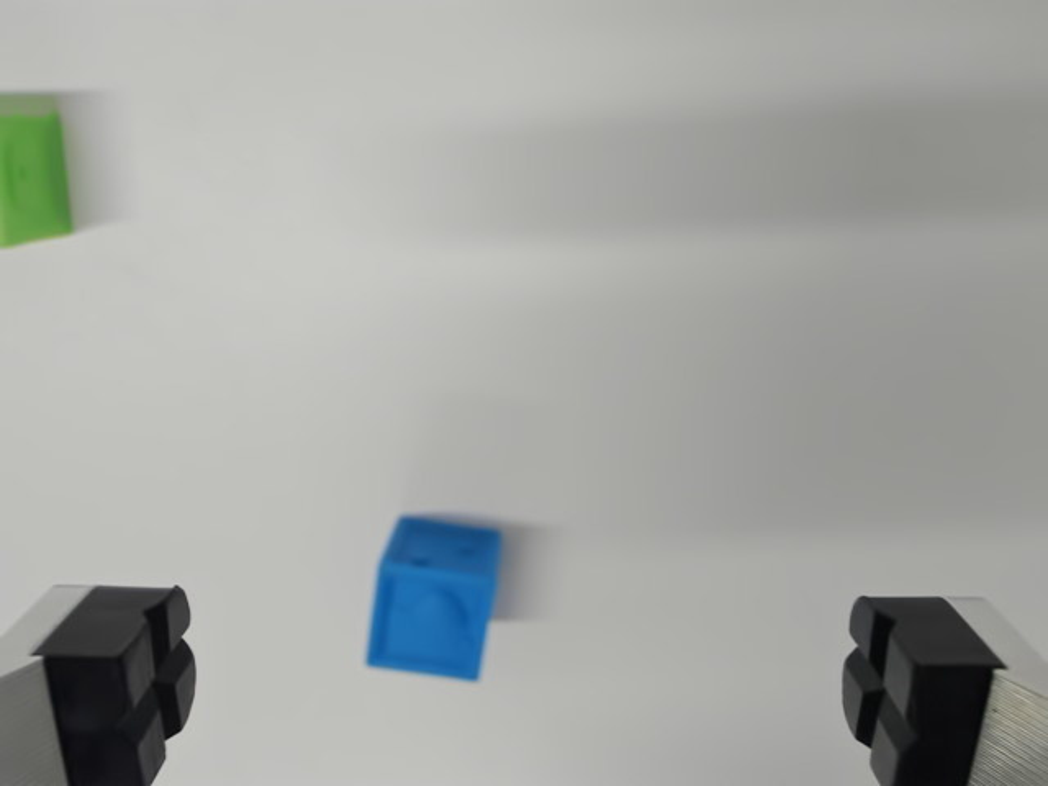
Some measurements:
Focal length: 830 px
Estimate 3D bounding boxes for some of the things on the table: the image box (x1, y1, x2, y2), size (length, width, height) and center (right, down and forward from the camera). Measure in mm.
1. blue cube: [368, 517, 501, 680]; [55, 53, 51]; [-42, 96, 404] mm

